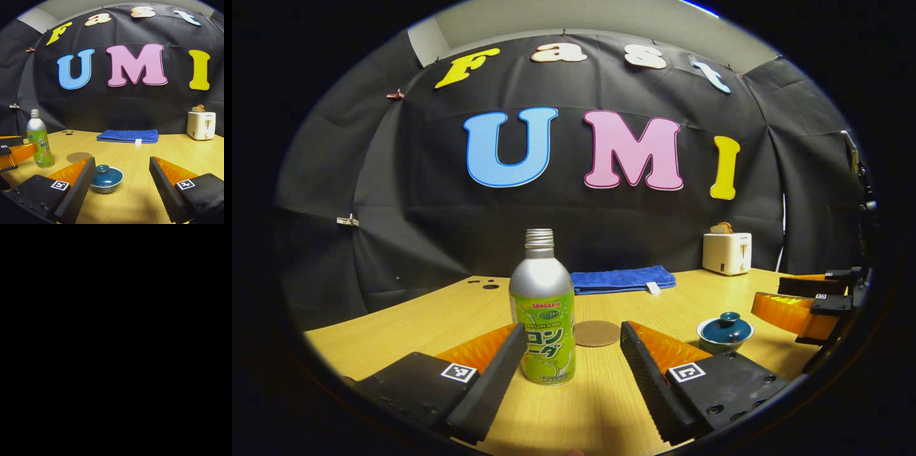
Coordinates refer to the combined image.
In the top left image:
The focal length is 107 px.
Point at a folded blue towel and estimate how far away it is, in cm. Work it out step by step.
Position in the image: (128, 136)
Opposite edges: (96, 136), (158, 136)
Size in the image = 158 - 96 = 62 px
Physical size ≈ 35.1 cm
Distance from the camera = focal length · physical size / size in the image = 107 · 35.1 / 62 = 60.6 cm
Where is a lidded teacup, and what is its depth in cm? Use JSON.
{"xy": [106, 178], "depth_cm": 14.9}
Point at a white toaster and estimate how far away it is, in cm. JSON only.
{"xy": [201, 124], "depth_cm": 43.5}
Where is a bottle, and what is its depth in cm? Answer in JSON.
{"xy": [40, 144], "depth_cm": 21.1}
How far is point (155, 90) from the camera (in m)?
0.63
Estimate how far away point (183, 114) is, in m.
0.62
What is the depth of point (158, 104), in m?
0.65
